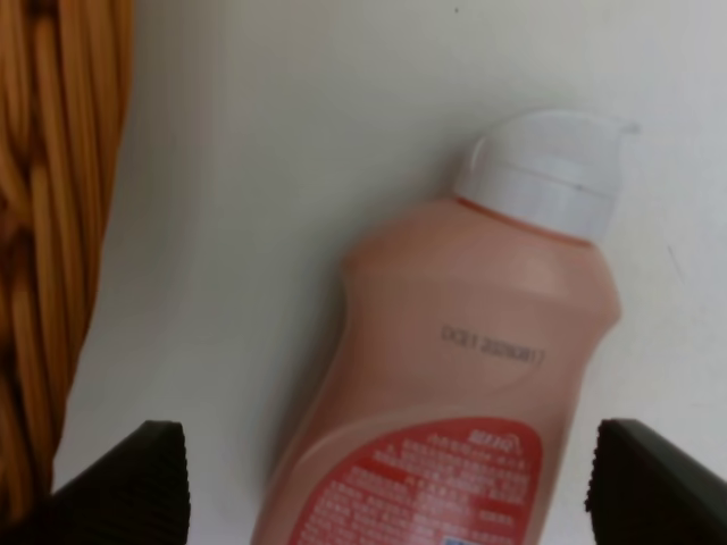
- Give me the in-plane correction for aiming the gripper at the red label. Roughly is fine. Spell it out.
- right: one centimetre; down: zero centimetres
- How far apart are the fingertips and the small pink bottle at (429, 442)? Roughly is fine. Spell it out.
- one centimetre
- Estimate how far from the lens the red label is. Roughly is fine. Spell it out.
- twelve centimetres
